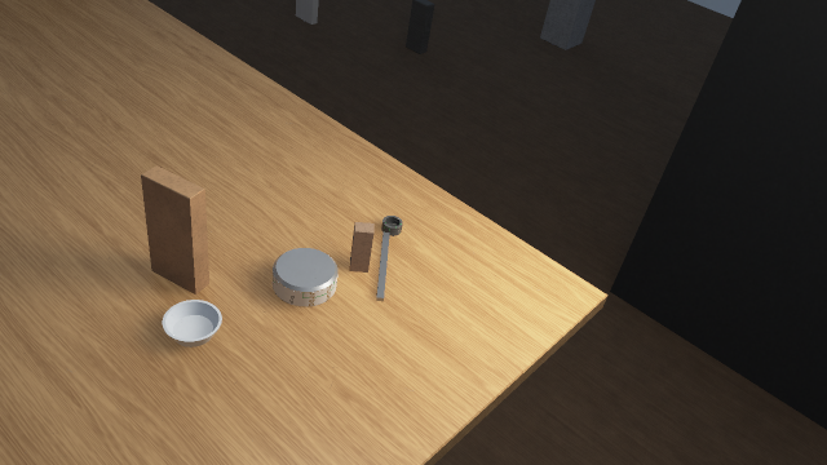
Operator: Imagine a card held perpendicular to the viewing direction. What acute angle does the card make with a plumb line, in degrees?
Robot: 39°.
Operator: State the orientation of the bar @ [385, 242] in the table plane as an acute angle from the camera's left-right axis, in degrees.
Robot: 88°.
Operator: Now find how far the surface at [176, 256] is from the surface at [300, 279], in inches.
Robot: 6 inches.
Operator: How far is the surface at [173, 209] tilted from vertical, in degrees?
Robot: 0°.
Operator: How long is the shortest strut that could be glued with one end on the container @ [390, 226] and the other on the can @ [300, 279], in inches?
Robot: 5 inches.
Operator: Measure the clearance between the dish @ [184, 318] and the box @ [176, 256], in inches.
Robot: 1 inch.
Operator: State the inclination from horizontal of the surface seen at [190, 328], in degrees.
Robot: 0°.
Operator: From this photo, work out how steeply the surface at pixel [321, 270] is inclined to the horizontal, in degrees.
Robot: 0°.
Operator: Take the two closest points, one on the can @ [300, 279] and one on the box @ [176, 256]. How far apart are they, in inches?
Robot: 3 inches.
